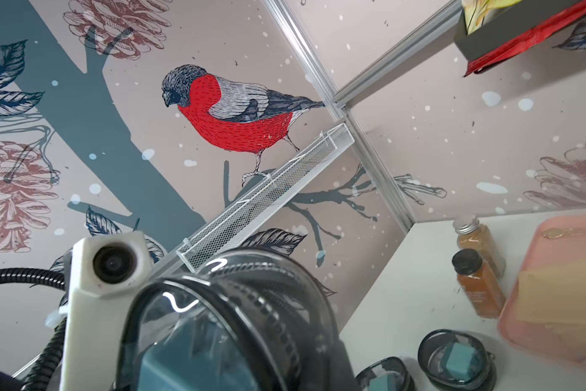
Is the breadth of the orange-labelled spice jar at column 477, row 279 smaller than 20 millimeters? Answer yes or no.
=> No.
